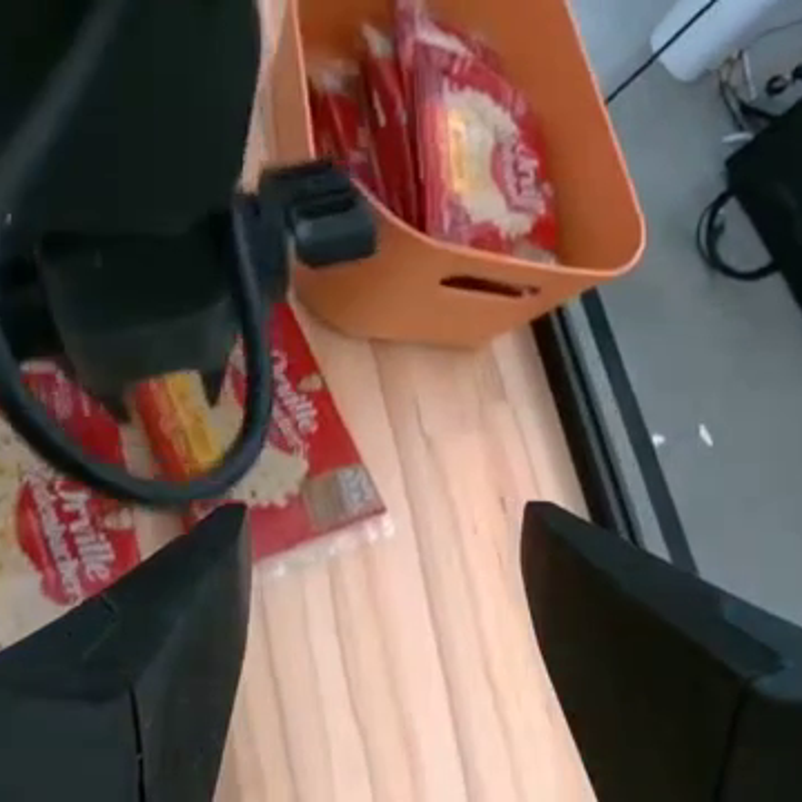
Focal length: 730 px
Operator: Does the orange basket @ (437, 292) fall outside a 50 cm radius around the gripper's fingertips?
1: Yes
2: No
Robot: 2
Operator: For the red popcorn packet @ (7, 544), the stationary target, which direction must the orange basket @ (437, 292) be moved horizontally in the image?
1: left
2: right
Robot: 1
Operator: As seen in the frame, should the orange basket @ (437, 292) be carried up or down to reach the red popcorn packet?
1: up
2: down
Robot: 2
